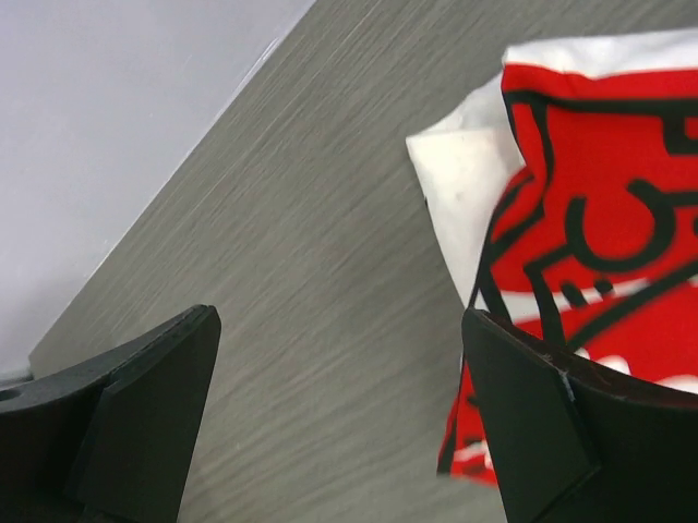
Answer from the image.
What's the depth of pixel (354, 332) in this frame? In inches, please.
10.9

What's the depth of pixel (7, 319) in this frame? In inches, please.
16.7

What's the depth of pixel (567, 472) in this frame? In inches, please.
3.2

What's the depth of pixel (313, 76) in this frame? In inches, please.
11.5

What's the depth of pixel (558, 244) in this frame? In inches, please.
7.1

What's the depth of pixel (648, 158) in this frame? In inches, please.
6.6

